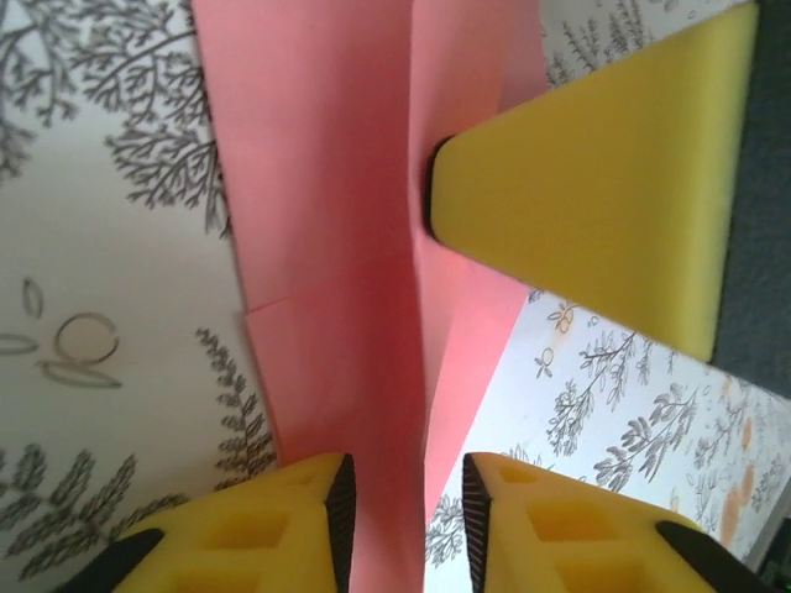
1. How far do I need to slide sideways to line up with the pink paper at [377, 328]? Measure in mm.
From here, 6 millimeters to the left.
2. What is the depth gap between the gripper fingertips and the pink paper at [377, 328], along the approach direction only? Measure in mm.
Close to 7 millimeters.
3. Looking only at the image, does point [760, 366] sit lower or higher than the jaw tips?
Point [760, 366] is higher in the image.
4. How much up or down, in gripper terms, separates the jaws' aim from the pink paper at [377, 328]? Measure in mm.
29 millimeters up.
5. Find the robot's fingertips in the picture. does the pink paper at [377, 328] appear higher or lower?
In the picture, the pink paper at [377, 328] appears higher than the robot's fingertips.
